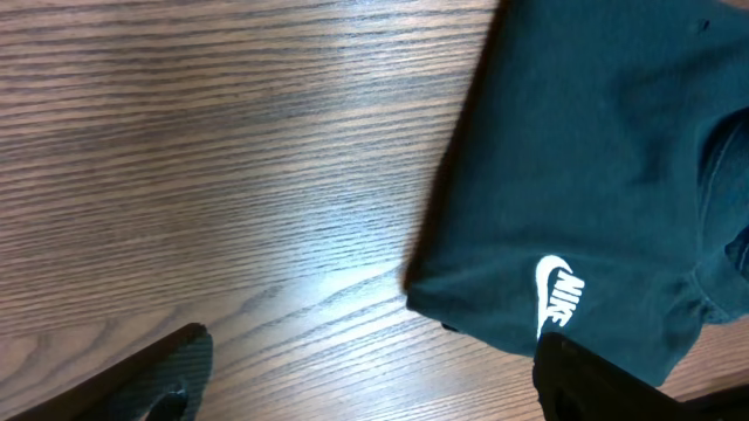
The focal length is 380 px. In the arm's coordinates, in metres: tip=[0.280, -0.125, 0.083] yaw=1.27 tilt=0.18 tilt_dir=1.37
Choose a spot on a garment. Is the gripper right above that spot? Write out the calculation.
Garment: at (586, 247)
Spot straight below the gripper: (337, 199)
Offset right in the image ~ 0.131 m
Offset up in the image ~ -0.031 m
Image right, in the arm's axes = (cos(yaw), sin(yaw)) = (cos(1.27), sin(1.27)) = (0.296, 0.955)
Image up, in the arm's axes = (-sin(yaw), cos(yaw)) = (-0.955, 0.296)
Move = offset right * image right + offset up * image up = 0.131 * (0.296, 0.955) + (-0.031) * (-0.955, 0.296) = (0.068, 0.116) m
Goal = tip + move = (0.280, -0.125) + (0.068, 0.116) = (0.348, -0.009) m
Distance to move = sqrt(0.068**2 + 0.116**2) = 0.134 m
Lined up (within 0.02 m)? 0.134 >= 0.02, so no
